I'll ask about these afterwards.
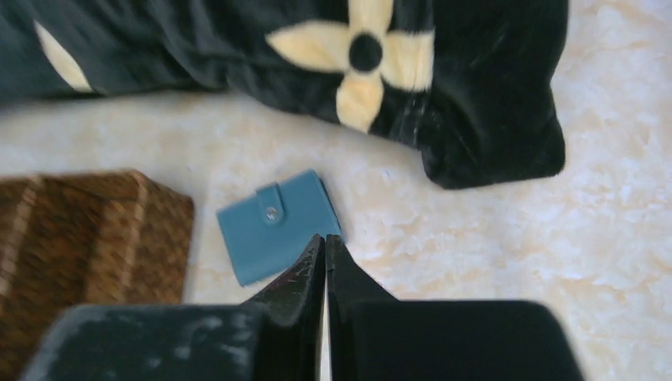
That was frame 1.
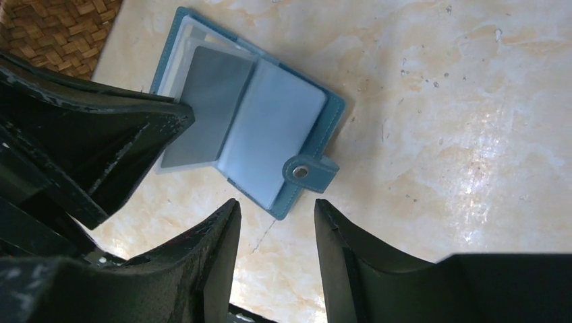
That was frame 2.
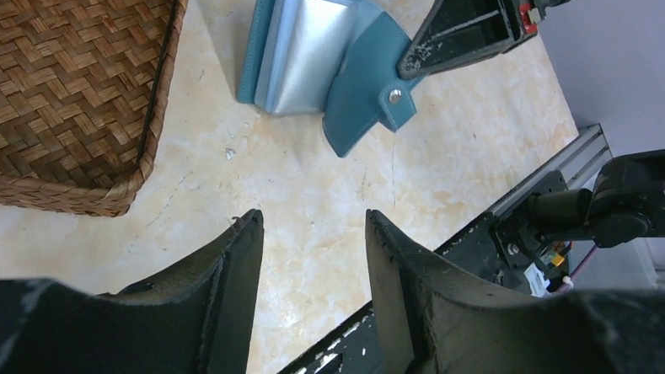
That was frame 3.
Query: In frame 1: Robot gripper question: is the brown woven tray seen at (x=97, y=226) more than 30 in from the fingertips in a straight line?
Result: No
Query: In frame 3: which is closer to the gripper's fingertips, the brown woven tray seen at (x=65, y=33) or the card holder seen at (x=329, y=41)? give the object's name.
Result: card holder
